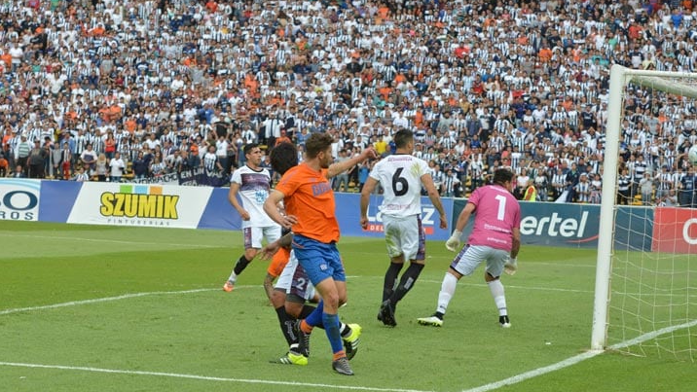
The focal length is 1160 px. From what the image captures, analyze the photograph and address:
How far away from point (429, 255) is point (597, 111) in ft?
41.6

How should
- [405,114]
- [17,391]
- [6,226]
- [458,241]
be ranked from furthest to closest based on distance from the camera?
[405,114]
[6,226]
[458,241]
[17,391]

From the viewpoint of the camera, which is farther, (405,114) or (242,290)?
(405,114)

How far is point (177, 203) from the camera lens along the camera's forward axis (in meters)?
32.2

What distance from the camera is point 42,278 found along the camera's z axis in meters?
17.1

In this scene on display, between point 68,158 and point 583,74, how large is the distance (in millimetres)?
17018

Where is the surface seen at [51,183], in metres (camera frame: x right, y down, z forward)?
(-8.58, -0.37, 33.53)

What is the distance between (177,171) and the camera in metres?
37.0

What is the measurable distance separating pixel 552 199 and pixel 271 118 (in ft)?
34.6

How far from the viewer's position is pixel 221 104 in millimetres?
40364

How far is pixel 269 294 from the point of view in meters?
13.7

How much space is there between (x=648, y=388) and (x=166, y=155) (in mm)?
30169

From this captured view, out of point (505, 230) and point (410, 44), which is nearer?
point (505, 230)

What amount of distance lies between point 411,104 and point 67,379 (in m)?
29.8

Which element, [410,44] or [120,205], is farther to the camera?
[410,44]

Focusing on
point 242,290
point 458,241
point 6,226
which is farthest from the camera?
point 6,226

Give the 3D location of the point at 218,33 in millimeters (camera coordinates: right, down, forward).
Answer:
(-4961, -6206, 44380)

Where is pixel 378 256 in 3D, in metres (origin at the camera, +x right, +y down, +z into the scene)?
(0.62, 1.26, 24.26)

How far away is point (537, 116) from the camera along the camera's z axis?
3591cm

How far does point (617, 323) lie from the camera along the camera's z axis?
1385 centimetres

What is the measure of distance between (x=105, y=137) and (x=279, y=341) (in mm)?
28839

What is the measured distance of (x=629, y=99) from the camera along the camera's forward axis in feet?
58.7

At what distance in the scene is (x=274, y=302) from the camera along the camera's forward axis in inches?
408
